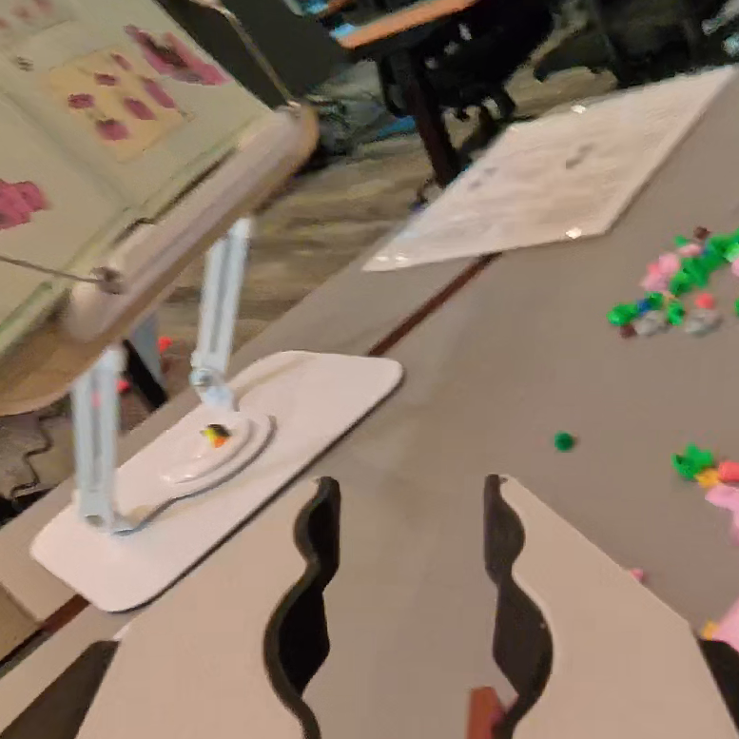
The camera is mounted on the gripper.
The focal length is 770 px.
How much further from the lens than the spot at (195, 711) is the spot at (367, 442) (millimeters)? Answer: 349 mm more distance.
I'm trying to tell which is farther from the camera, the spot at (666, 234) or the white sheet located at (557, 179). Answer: the white sheet located at (557, 179)
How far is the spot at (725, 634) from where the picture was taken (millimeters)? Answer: Around 213 mm.
